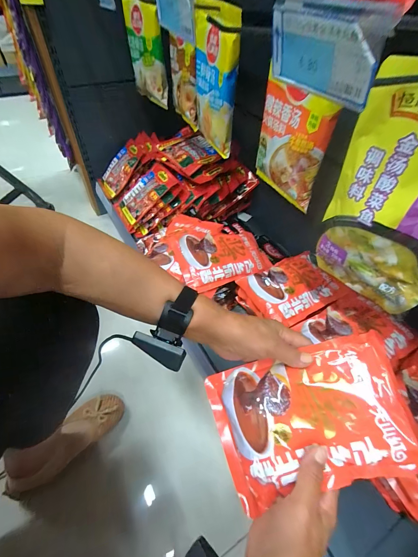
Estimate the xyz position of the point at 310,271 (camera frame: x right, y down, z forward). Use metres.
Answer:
(0.241, -0.015, 0.624)

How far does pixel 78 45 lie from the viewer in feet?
2.56

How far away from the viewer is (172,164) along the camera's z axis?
0.82 meters

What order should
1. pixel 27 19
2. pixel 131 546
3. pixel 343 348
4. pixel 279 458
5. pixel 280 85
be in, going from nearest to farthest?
pixel 279 458, pixel 343 348, pixel 280 85, pixel 131 546, pixel 27 19

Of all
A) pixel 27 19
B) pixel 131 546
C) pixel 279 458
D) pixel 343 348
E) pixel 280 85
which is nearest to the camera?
pixel 279 458

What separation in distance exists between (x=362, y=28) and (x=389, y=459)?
0.37 meters

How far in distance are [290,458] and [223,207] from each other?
0.69 m

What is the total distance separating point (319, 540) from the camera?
234 mm

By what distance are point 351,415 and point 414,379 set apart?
0.21 metres

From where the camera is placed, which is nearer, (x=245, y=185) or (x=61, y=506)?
(x=61, y=506)

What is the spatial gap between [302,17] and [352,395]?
356mm

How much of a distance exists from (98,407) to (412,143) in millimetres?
739

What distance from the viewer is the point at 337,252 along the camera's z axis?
447mm

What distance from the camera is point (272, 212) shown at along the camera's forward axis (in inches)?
34.14

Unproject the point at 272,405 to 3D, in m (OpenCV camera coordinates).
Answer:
(0.079, 0.159, 0.321)

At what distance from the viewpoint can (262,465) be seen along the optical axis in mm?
295

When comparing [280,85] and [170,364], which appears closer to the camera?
[170,364]

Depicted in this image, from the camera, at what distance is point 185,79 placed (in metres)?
0.66

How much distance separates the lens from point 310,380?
333mm

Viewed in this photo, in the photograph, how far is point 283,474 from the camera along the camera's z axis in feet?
0.94

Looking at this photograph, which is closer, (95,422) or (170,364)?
(170,364)

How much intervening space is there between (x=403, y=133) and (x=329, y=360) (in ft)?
0.96

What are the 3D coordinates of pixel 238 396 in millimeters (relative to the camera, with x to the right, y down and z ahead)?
(41, 161, 352)
